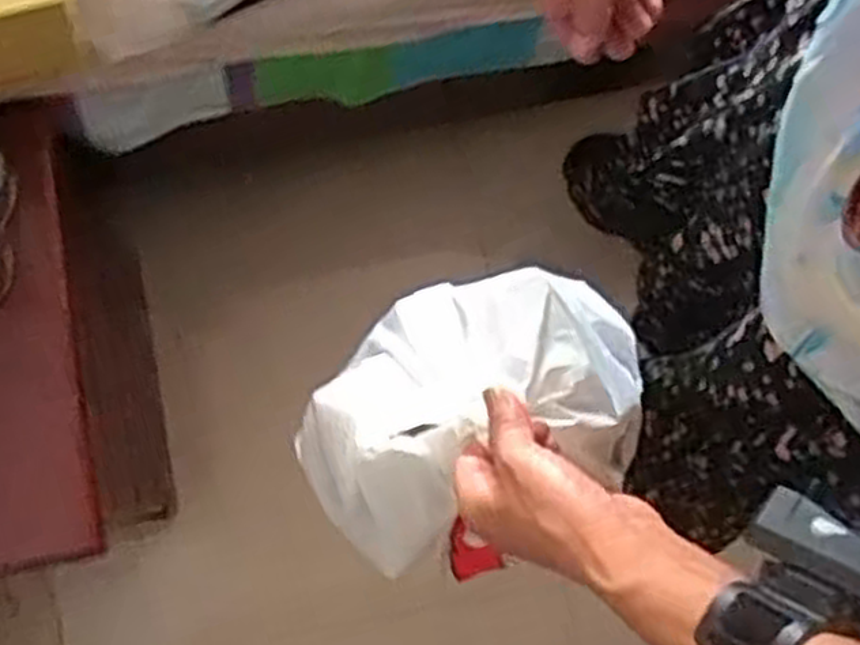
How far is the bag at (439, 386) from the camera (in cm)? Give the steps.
Edges: (306, 479), (634, 335)
Real span ≈ 23.6 cm
Span in pixels = sqrt((634 - 306)^2 + (479 - 335)^2) = 358 px
Focal length ≈ 950 px
Depth = focal length * real span / span in pixels = 950 * 23.6 / 358 = 62.6 cm
